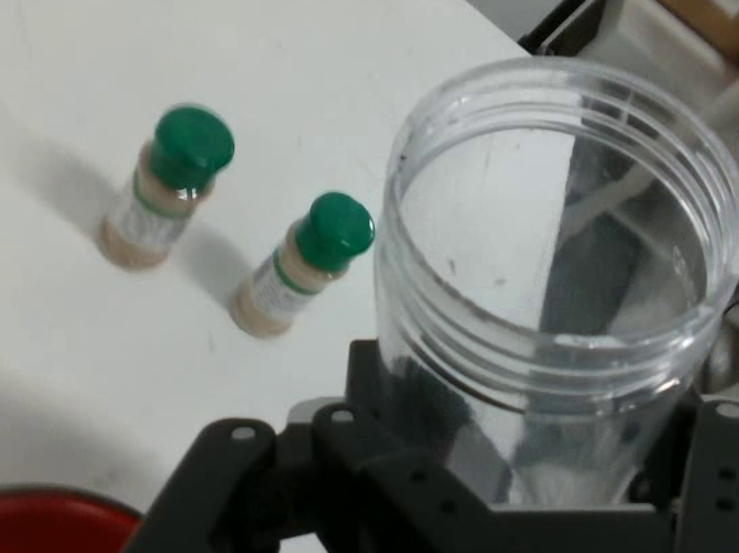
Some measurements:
The spot at pixel 538,448 is at a depth of 0.152 m.
Between the spot at pixel 306,353 and the spot at pixel 113,507, the one closer to the camera is the spot at pixel 113,507.
Of the spot at pixel 458,503 and the spot at pixel 349,257, the more remote from the camera is the spot at pixel 349,257.
The range from the camera to the spot at pixel 91,183 is 0.457 m.
The estimated depth of the spot at pixel 72,176 from the camera is 0.453 m.
